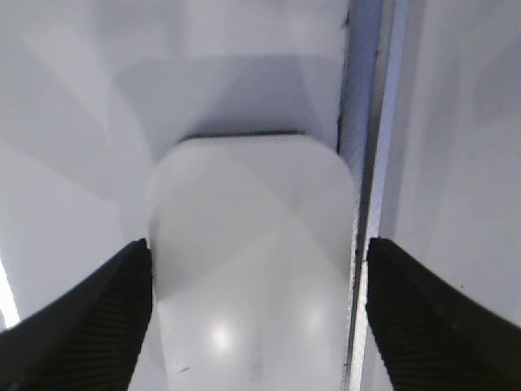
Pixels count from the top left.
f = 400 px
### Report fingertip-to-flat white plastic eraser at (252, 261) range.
0.6 centimetres.

